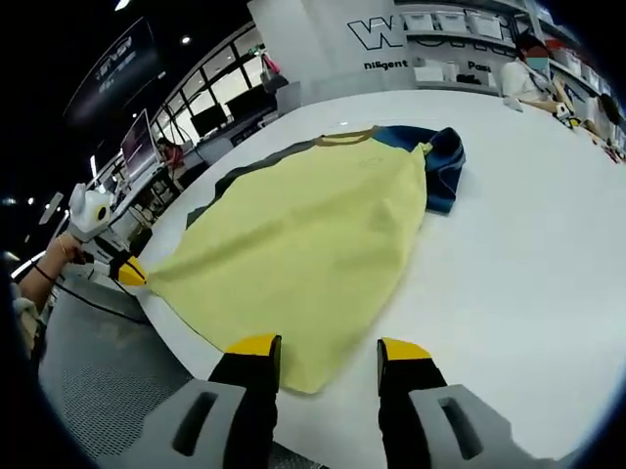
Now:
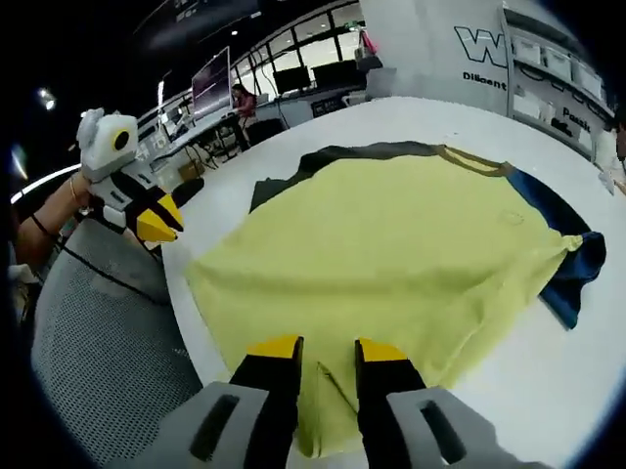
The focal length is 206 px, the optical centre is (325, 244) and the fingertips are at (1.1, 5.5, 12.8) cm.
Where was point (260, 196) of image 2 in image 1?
[191, 220]
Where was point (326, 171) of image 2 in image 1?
[230, 188]
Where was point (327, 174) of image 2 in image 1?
[232, 190]
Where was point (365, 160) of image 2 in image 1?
[257, 170]
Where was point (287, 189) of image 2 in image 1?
[207, 209]
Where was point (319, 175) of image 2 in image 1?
[226, 193]
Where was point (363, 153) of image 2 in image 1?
[257, 166]
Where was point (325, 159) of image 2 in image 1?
[229, 180]
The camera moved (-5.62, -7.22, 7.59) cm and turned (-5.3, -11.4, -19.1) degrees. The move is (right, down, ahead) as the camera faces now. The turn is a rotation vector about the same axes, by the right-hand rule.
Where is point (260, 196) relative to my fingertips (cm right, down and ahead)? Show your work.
In image 1: (191, 220)
Lens distortion: too large to triangulate
Estimated depth ≈ 27.8 cm
Right of the camera ≈ -9.2 cm
Down from the camera ≈ -6.8 cm
From the fingertips = (right, down, depth) - fingertips = (-9.2, -6.8, 27.8) - (1.1, 5.5, 12.8) = (-10.3, -12.3, 15.0) cm
Between the fingers? no
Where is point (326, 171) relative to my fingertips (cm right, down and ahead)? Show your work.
In image 1: (230, 188)
Lens distortion: too large to triangulate
Estimated depth ≈ 27.2 cm
Right of the camera ≈ 0.1 cm
Down from the camera ≈ -10.1 cm
From the fingertips = (right, down, depth) - fingertips = (0.1, -10.1, 27.2) - (1.1, 5.5, 12.8) = (-1.0, -15.6, 14.4) cm
Between the fingers? no
